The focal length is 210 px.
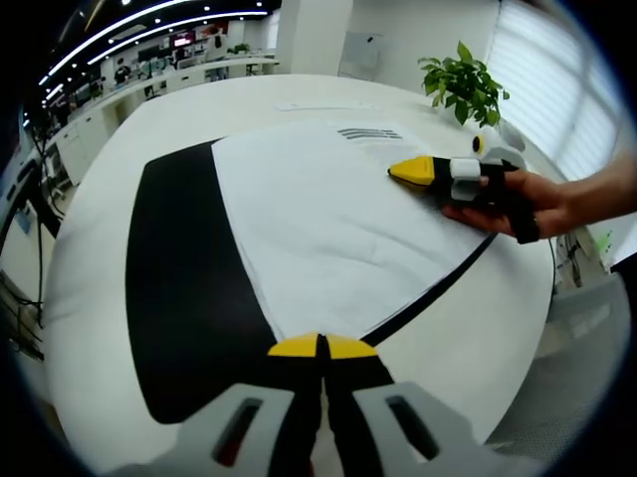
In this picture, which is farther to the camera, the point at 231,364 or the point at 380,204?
the point at 380,204

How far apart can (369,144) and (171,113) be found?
0.487 meters

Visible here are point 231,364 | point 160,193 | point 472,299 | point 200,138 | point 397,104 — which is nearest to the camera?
point 231,364

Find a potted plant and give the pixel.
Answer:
(464, 83)

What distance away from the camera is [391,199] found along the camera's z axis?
209 mm

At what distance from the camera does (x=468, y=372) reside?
0.365ft

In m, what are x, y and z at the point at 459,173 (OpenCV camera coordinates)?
(0.128, -0.061, 0.158)

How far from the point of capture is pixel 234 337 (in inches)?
4.51

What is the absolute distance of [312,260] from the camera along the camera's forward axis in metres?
0.154

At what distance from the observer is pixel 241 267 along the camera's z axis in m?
0.146

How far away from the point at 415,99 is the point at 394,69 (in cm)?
213.6

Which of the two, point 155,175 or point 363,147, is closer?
point 155,175

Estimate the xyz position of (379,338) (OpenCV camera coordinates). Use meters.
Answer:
(0.040, 0.068, 0.128)

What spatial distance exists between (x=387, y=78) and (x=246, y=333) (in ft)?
10.976

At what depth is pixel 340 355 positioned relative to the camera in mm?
84

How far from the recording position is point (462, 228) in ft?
0.654

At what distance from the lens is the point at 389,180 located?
232 mm

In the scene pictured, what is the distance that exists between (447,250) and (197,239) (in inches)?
8.85
